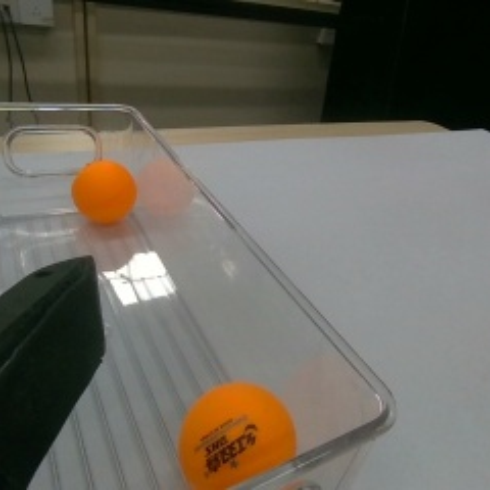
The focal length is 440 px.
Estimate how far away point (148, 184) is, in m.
0.278
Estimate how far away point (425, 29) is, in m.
1.343
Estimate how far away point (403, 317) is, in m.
0.267
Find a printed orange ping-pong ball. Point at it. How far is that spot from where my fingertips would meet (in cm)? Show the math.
Where the fingertips would meet: at (301, 274), depth ~ 11.4 cm
Printed orange ping-pong ball: at (237, 437), depth ~ 13.7 cm
Ahead = object depth - fingertip depth = 13.7 - 11.4 = 2.3 cm
Right of the fingertips ~ -1.8 cm
Down from the fingertips ~ 5.2 cm
Distance = sqrt(ahead**2 + right**2 + down**2) = sqrt(2.3**2 + (-1.8)**2 + 5.2**2) = 6.0 cm
